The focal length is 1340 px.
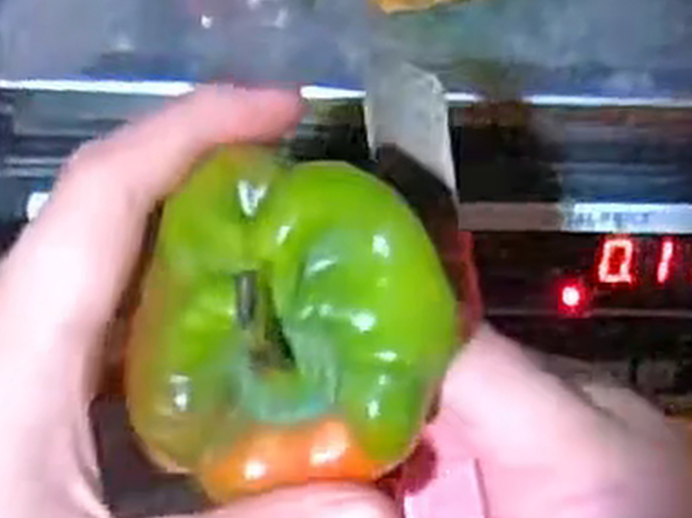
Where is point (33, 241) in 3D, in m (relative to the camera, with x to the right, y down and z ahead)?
(-0.057, -0.003, 0.244)

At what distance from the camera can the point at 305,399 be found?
241 millimetres

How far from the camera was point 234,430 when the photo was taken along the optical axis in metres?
0.243

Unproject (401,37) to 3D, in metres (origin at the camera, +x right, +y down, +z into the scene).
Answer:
(0.019, -0.074, 0.444)

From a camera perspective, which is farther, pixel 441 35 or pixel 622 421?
pixel 441 35

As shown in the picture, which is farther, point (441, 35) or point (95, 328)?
point (441, 35)

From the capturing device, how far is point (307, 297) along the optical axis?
0.236m

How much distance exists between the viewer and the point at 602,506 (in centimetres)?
25.7

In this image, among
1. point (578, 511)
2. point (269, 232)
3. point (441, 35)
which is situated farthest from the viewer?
point (441, 35)

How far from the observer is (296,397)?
0.241m

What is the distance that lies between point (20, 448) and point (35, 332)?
0.80 inches

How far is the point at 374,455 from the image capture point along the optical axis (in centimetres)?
24.2

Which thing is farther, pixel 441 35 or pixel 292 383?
pixel 441 35

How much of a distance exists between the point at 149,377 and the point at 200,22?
22.9cm

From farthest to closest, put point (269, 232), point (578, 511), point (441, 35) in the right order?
point (441, 35) → point (578, 511) → point (269, 232)

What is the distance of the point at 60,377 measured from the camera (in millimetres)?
240

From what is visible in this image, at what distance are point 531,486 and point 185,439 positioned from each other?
69 mm

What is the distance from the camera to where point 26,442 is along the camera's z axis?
238mm

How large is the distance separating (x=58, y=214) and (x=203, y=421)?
46mm

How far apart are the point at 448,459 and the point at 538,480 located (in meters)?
0.021

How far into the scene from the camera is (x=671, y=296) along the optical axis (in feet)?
1.489

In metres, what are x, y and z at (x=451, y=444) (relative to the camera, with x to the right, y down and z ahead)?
(0.022, 0.038, 0.275)
